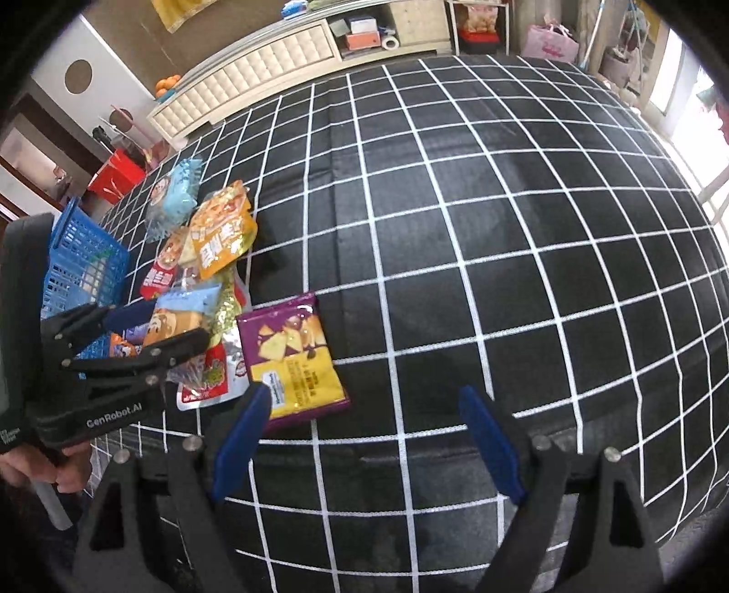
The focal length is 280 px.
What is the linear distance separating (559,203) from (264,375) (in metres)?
0.231

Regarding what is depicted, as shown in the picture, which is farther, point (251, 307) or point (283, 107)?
point (283, 107)

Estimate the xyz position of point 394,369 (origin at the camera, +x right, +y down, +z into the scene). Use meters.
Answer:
(0.016, 0.034, 0.155)

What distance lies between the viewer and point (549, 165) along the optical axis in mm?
170

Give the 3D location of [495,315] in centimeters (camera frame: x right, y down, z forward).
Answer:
(7.5, 0.4, 14.9)

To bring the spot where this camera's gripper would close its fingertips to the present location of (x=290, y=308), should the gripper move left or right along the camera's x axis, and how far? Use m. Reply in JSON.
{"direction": "left", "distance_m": 0.047}

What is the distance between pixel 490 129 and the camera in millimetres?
195

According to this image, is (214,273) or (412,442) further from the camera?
(214,273)

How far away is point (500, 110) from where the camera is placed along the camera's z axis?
0.201 metres

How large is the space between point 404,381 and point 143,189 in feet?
1.780

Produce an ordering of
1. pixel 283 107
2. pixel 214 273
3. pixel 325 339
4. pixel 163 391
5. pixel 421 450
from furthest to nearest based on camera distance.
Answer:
pixel 283 107 > pixel 214 273 > pixel 325 339 > pixel 421 450 > pixel 163 391

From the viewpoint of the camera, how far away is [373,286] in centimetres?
17.5

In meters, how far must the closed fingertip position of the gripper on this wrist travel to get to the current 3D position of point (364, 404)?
0.030

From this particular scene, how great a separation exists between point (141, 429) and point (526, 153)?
0.438m

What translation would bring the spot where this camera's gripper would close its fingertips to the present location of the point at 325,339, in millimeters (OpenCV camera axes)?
(-25, -19, 34)

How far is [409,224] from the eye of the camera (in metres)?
0.183

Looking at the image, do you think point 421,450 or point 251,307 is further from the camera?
point 251,307

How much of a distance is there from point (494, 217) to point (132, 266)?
0.417 meters

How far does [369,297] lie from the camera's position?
173 mm

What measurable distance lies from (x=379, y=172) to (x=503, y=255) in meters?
0.117

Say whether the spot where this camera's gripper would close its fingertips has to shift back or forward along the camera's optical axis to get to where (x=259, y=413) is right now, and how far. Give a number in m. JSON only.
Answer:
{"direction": "back", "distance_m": 0.034}

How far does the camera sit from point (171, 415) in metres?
0.186

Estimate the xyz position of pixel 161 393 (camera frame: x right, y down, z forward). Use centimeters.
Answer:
(-10.1, 4.2, 10.7)

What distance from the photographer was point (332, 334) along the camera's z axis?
0.563 ft

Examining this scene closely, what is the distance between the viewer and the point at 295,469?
149mm

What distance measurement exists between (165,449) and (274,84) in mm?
1632

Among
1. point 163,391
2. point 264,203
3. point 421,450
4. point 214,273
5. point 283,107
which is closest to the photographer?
point 163,391
